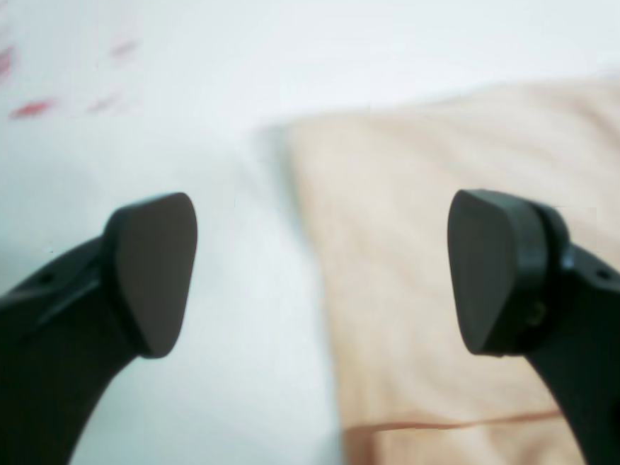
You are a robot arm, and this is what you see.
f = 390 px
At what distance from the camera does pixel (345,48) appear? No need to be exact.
Pixel (345,48) sits about 23 centimeters away.
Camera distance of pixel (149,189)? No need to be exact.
It's roughly 22 centimeters from the lens.
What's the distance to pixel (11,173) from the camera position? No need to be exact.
Approximately 23 centimeters.
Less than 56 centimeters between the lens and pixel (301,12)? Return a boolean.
true
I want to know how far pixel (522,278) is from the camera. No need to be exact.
It's 7 centimeters away.
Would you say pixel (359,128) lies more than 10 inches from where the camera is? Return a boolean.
false
